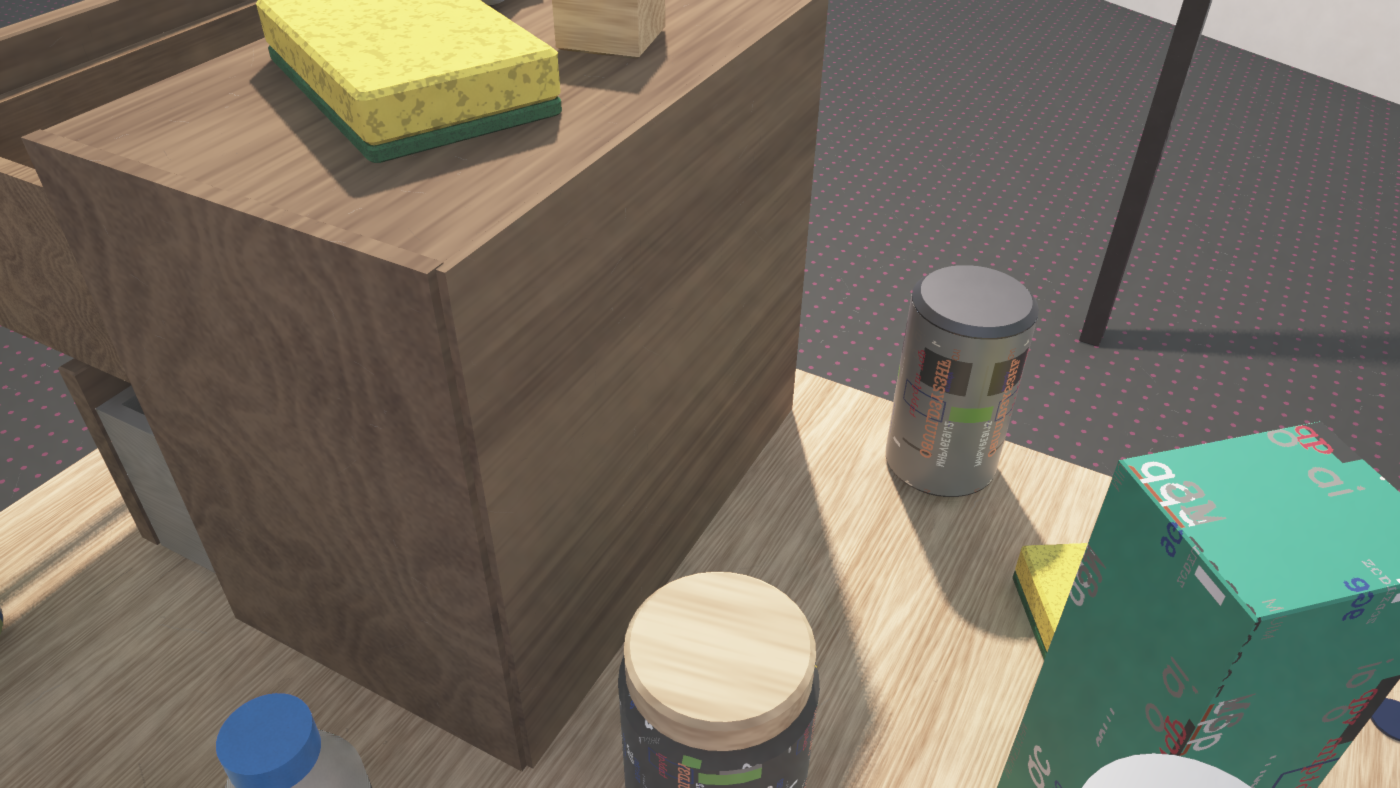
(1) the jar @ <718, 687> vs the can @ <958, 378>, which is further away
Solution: the can
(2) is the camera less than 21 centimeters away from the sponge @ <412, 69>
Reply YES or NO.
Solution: NO
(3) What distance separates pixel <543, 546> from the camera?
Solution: 39.9 centimeters
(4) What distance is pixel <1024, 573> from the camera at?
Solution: 52.7 centimeters
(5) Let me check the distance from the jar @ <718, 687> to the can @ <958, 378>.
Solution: 26.9 centimeters
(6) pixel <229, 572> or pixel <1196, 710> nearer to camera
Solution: pixel <1196, 710>
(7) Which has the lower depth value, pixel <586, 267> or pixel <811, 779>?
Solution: pixel <586, 267>
